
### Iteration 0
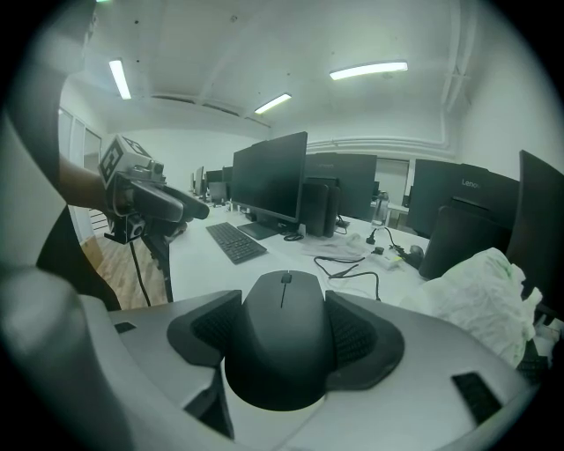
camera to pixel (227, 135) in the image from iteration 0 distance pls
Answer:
12ft.

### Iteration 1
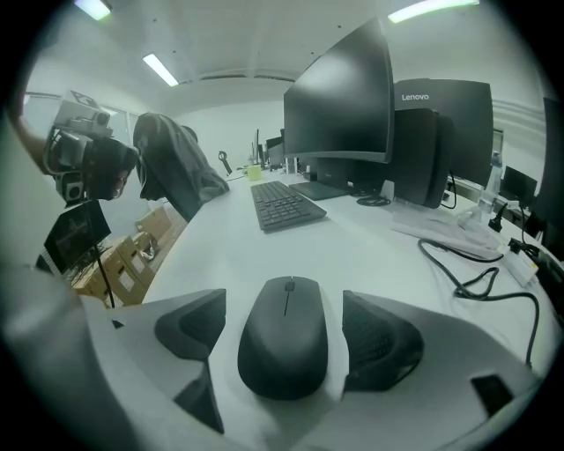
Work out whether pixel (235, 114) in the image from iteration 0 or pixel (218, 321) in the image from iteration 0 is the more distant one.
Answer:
Pixel (235, 114) in the image from iteration 0.
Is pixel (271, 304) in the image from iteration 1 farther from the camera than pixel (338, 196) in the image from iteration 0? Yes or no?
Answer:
No.
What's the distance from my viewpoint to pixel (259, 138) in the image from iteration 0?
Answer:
15ft.
